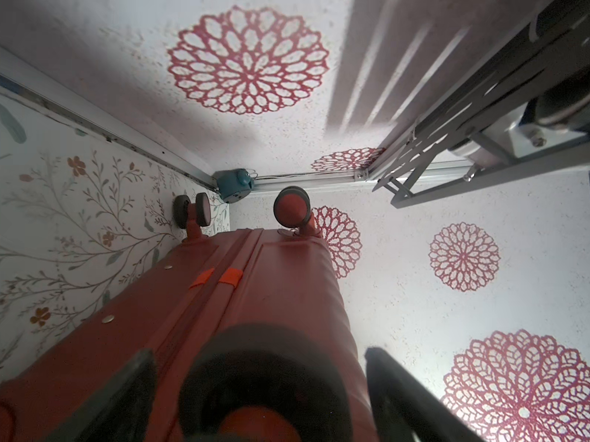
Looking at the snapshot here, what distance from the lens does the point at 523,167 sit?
0.543 feet

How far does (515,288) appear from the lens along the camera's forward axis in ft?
2.308

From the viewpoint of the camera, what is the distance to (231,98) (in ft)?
0.979

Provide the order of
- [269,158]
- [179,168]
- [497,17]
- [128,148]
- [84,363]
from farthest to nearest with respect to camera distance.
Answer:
[269,158]
[179,168]
[128,148]
[497,17]
[84,363]

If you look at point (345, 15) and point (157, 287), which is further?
point (157, 287)

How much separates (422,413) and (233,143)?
1.442 ft

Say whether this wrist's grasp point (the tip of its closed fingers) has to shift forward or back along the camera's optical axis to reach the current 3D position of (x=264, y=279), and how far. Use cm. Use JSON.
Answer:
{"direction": "forward", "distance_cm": 15.2}

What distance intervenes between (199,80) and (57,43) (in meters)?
0.118

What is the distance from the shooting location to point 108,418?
0.197ft

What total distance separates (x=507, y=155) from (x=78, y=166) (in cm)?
34.5

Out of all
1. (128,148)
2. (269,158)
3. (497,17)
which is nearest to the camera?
(497,17)

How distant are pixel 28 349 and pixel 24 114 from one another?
0.553 ft

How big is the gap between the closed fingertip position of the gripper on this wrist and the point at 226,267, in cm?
18.5

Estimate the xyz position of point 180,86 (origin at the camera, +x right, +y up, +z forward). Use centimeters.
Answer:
(-12.7, 14.0, 26.0)

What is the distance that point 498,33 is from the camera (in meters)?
0.243

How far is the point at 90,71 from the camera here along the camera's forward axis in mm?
213

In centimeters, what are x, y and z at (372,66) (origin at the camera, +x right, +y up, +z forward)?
(8.0, 15.2, 26.9)

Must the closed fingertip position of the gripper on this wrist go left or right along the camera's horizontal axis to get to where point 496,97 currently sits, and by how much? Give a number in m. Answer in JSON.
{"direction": "right", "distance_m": 0.132}

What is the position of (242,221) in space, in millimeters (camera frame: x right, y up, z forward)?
(-167, -2, 757)

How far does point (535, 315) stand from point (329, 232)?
543 mm

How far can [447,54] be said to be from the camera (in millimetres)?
263

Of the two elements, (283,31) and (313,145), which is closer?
(283,31)

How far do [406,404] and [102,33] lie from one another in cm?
28.6

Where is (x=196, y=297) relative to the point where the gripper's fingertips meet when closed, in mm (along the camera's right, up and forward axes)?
(-77, -14, 118)

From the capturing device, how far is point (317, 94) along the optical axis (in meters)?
0.312

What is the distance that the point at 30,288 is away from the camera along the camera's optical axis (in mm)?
164

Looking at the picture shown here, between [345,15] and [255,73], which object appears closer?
[345,15]
